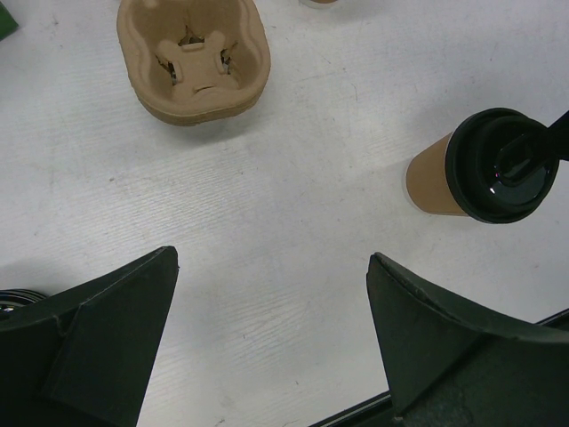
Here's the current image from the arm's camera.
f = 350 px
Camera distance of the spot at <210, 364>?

The photo places the spot at <210, 364> at a depth of 30.8 cm.

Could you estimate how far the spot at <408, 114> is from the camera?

The range from the camera to the spot at <408, 114> is 36.2 cm.

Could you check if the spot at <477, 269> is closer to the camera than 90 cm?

Yep.

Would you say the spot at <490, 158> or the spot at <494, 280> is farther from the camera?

Looking at the spot at <490, 158> and the spot at <494, 280>, the one further back is the spot at <494, 280>.

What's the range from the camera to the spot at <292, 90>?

The distance from the camera to the spot at <292, 90> is 33.9 cm.

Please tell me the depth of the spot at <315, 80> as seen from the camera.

The distance between the lens and the spot at <315, 80> is 34.4 cm.

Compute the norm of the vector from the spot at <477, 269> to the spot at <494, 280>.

The spot at <494, 280> lies at a distance from the spot at <477, 269> of about 2.3 cm.

